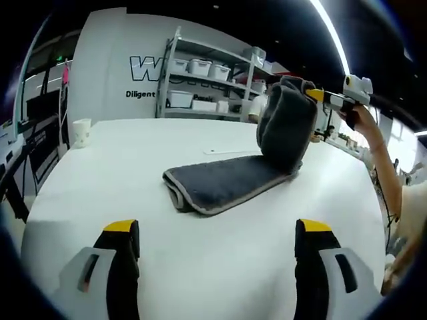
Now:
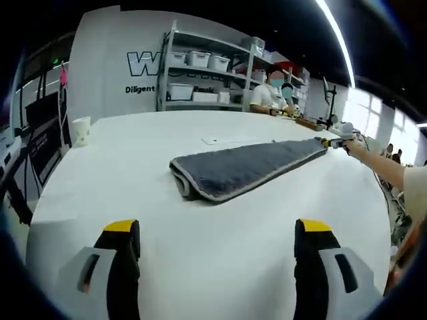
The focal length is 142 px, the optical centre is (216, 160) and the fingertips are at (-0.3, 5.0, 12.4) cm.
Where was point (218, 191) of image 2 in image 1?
[210, 204]
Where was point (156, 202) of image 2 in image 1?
[150, 211]
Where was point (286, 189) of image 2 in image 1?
[279, 201]
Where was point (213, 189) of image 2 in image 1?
[206, 202]
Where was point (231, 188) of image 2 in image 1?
[223, 201]
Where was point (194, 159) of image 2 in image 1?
[187, 170]
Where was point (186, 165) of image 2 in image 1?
[179, 177]
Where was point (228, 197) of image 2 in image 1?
[220, 210]
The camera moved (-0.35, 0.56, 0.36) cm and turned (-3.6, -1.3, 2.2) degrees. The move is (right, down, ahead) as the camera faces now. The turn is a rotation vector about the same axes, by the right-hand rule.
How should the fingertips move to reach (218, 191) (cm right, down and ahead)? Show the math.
Match in image 1: (210, 204)
Lens distortion: small
Corrected for the turn = (210, 204) rotated by (3.6, 1.3, -2.2) degrees = (215, 195)
Disparity in y = 195 - 191 = 4 px, too small to triangulate
Depth by eye ≈ 19.7 cm
Right of the camera ≈ 0.3 cm
Down from the camera ≈ 4.5 cm
From the fingertips = (right, down, depth) - fingertips = (0.3, 4.5, 19.7) - (-0.3, 5.0, 12.4) = (0.6, -0.5, 7.3) cm
Would the fingertips close on that exact spot? no
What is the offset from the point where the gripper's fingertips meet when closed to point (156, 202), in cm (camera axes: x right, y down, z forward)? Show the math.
Match in image 1: (150, 211)
Lens distortion: too large to triangulate
Depth by eye ≈ 18.1 cm
Right of the camera ≈ -8.4 cm
Down from the camera ≈ 6.0 cm
From the fingertips = (right, down, depth) - fingertips = (-8.4, 6.0, 18.1) - (-0.3, 5.0, 12.4) = (-8.1, 1.0, 5.7) cm
Would the fingertips close on that exact spot? no
